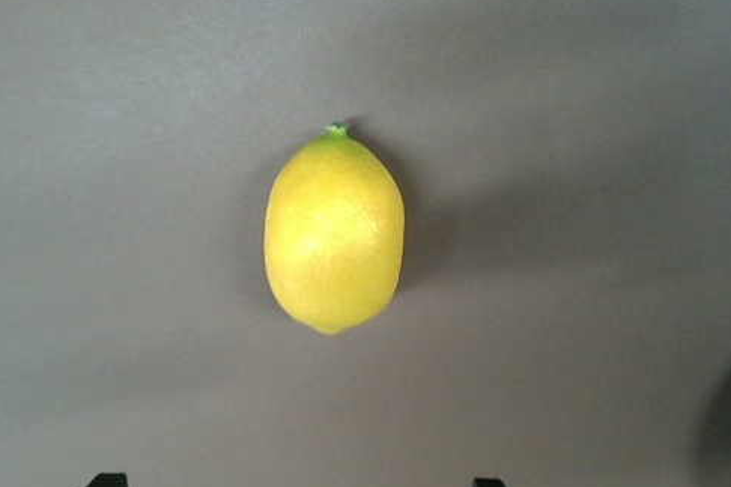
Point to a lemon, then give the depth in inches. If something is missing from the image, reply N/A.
(334, 232), 9.2 inches
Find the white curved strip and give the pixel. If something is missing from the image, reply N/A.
N/A
